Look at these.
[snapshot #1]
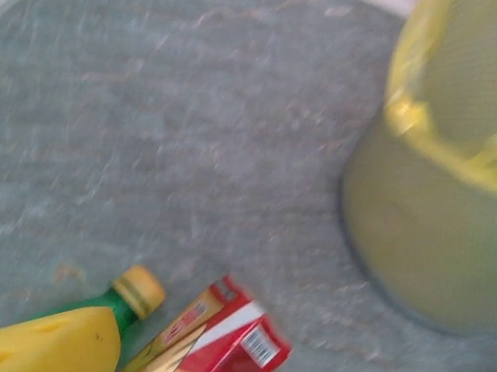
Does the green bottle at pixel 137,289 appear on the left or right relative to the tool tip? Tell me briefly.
I'd say left.
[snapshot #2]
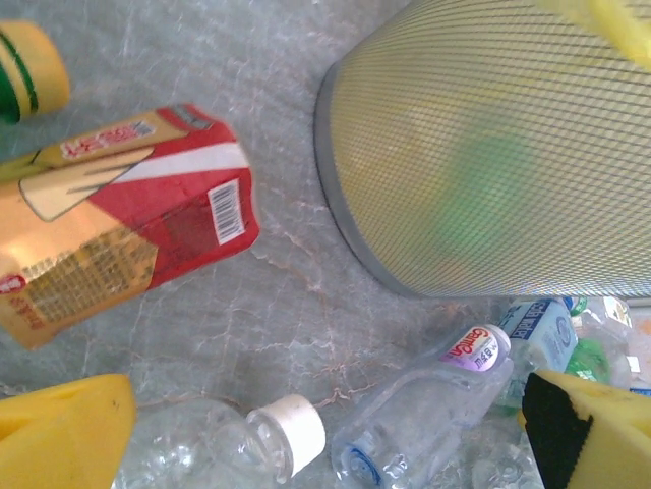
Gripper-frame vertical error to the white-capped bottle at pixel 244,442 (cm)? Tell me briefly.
Around 7.8 cm down, I think.
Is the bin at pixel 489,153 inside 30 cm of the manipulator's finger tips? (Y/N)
Y.
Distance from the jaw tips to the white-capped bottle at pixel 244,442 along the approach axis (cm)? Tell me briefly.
4.7 cm along the approach axis.
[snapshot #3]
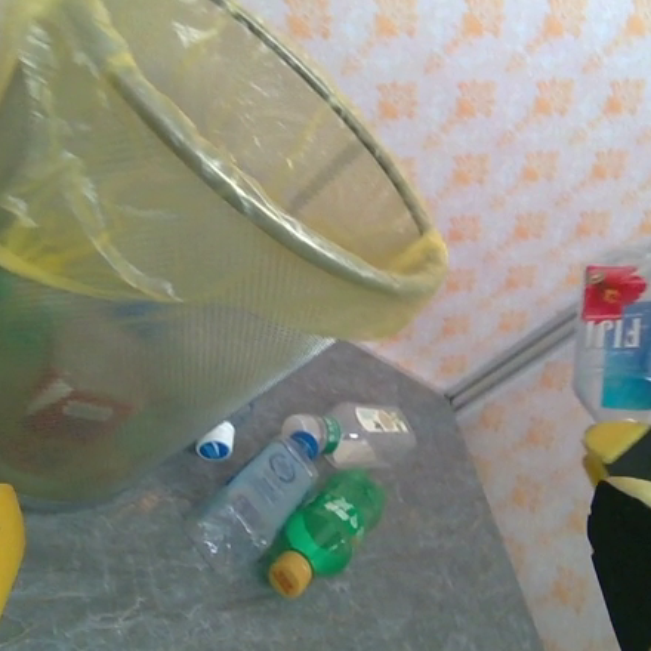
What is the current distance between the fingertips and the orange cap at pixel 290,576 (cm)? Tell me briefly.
The fingertips are 39.4 cm from the orange cap at pixel 290,576.
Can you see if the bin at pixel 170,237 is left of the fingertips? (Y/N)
Y.
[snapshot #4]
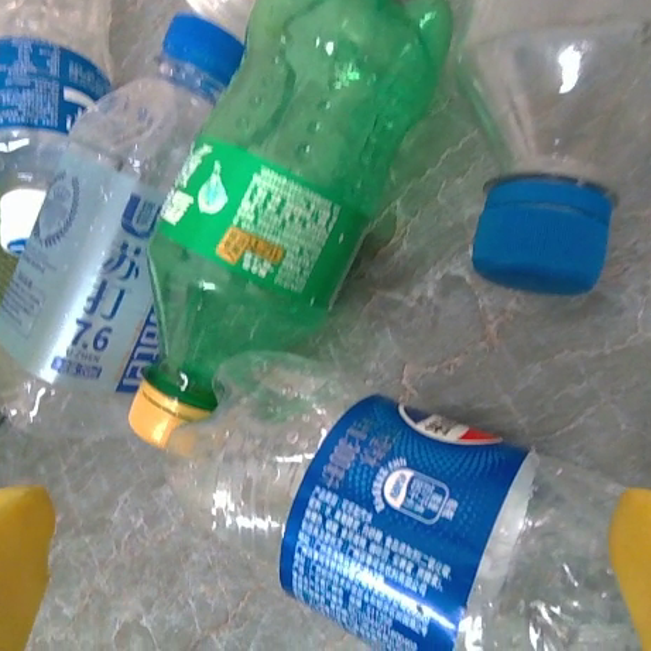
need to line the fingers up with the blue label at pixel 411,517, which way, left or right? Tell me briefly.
right
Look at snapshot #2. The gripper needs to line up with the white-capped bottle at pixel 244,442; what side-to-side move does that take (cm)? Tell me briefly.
Looks like 3.4 cm left.
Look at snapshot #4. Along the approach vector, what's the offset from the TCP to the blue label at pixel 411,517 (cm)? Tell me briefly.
1.5 cm in the pointing direction.
